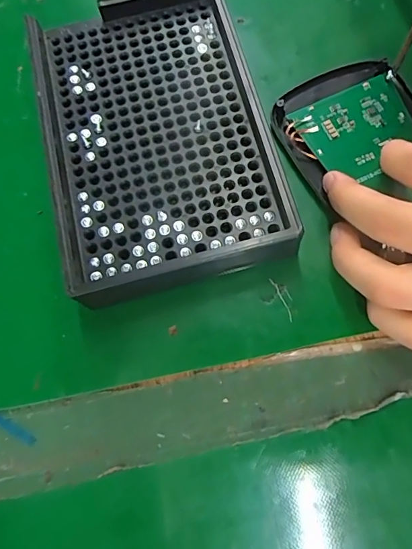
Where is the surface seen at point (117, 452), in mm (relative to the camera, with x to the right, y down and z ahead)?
(-33, 66, 167)

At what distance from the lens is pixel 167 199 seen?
0.18 m

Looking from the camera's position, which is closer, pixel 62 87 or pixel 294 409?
pixel 294 409

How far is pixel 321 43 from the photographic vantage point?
8.19 inches

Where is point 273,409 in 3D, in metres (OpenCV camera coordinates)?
(0.026, 0.051, 0.165)

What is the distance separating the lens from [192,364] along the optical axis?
0.17 metres

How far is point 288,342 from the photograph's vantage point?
173mm

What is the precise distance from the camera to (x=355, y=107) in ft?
0.63

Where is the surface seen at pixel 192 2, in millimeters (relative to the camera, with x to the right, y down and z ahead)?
(-6, -131, 205)

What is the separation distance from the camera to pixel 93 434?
17.0 centimetres

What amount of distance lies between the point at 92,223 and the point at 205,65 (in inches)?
3.51

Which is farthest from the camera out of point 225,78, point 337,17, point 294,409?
point 337,17

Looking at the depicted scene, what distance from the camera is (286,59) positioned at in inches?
8.21

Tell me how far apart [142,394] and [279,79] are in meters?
0.16

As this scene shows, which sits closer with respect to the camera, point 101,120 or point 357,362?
point 357,362

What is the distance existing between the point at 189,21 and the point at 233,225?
10.7 cm

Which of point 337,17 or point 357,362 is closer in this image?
point 357,362

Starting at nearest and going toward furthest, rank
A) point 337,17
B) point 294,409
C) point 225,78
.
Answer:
point 294,409, point 225,78, point 337,17

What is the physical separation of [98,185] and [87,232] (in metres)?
0.02

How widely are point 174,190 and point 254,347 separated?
0.07 metres

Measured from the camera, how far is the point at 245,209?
0.17m

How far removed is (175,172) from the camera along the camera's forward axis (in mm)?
182

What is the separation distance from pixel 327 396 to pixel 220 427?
0.139 feet
